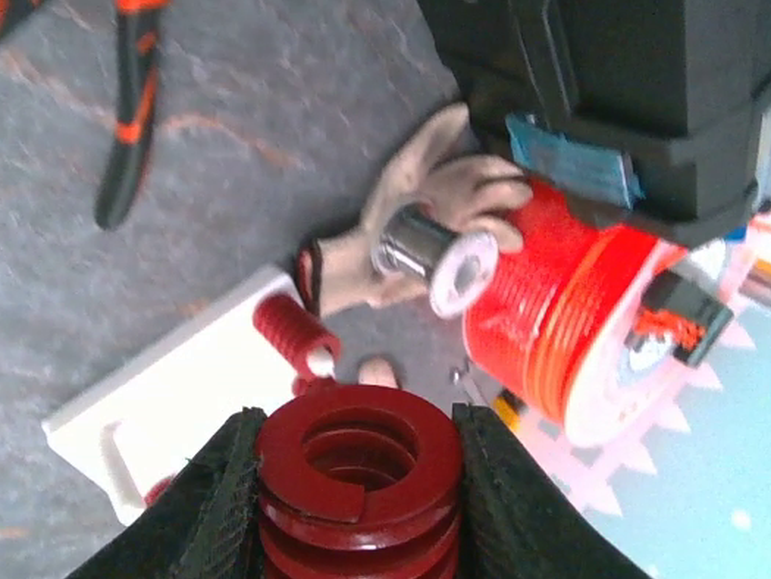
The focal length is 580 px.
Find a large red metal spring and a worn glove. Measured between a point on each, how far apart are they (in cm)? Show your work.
Large red metal spring: at (360, 460), depth ≈ 9.6 cm
Worn glove: at (470, 193), depth ≈ 42.5 cm
Gap in the image plane ≈ 11.4 cm
Depth gap = 42.5 - 9.6 = 32.9 cm
Total distance = sqrt(gap in the image plane^2 + depth gap^2) = sqrt(11.4^2 + 32.9^2) = 34.8 cm
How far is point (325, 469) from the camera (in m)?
0.10
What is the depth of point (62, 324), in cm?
28.7
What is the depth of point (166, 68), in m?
0.26
